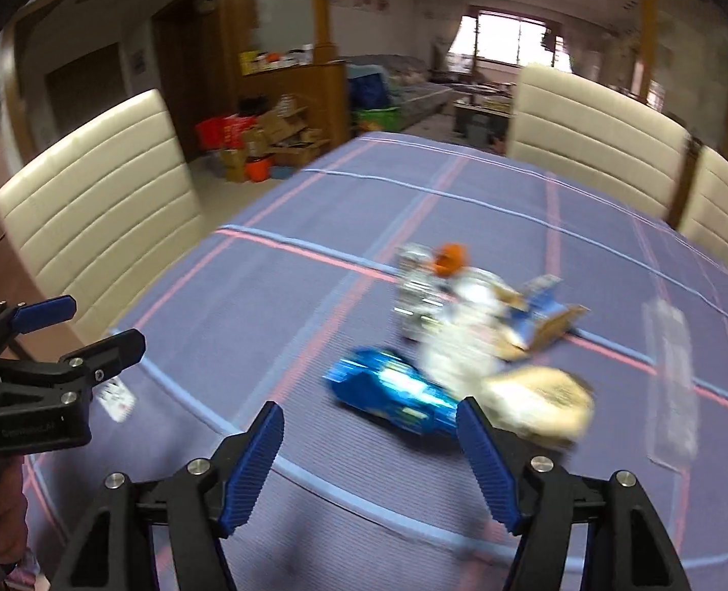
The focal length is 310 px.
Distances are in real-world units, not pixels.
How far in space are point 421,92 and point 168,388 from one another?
4316 mm

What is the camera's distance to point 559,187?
15.77 inches

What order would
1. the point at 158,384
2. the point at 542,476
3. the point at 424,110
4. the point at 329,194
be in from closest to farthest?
1. the point at 542,476
2. the point at 158,384
3. the point at 329,194
4. the point at 424,110

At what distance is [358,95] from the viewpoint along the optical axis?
2329mm

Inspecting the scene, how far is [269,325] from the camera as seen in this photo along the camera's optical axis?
225 millimetres

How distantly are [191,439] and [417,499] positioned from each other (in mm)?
141

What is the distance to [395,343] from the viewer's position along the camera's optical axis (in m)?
0.21

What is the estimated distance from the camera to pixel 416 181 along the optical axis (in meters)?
0.39

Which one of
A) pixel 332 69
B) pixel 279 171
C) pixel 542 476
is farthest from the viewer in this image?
pixel 279 171

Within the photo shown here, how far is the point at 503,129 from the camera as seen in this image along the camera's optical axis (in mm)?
2671

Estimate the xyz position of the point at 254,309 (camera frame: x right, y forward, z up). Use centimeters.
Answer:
(-8.6, 23.7, -1.0)

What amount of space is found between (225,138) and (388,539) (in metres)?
2.68

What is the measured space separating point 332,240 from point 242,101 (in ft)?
8.10

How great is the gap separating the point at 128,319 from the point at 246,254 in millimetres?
137

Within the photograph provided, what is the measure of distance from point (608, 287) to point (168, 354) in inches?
15.84

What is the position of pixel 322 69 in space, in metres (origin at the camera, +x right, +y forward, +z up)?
(-0.298, 1.769, 1.602)

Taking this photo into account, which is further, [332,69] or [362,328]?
[332,69]

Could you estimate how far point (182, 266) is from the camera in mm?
287

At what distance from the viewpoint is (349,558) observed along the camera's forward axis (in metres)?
0.11

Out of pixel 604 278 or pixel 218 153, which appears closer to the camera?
pixel 604 278

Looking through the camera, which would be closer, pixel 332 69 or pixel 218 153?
pixel 332 69

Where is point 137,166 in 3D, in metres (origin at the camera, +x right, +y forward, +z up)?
(-0.439, 0.454, 0.262)

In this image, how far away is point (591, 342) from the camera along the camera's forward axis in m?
0.20
